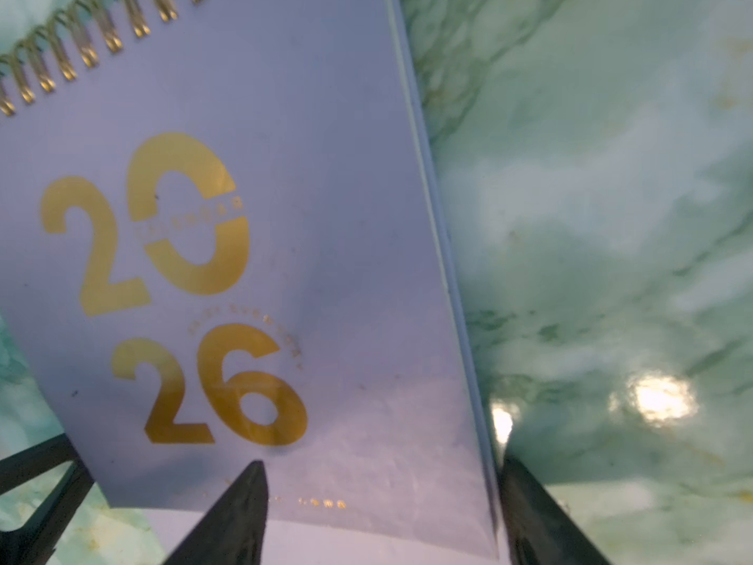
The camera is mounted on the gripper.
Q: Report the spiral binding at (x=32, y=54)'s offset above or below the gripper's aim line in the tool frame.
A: up by 95 millimeters
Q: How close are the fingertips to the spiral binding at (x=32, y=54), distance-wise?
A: approx. 136 millimeters
